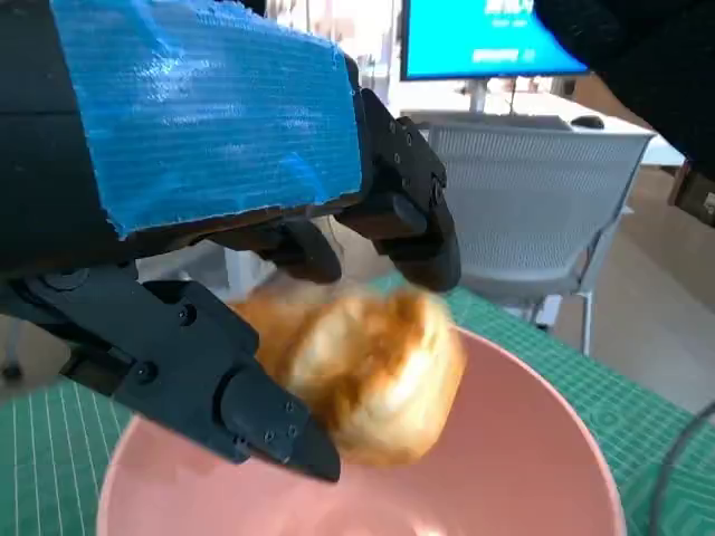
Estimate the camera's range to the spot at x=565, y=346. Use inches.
Approximately 15.8 inches
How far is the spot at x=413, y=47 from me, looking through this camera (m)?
Approximately 1.089 meters
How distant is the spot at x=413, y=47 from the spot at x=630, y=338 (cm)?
Approximately 131.7 centimeters
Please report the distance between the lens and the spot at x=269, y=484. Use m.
Approximately 0.229 meters
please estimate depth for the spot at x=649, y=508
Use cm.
Approximately 25.2 centimeters
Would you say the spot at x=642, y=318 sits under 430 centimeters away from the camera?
Yep
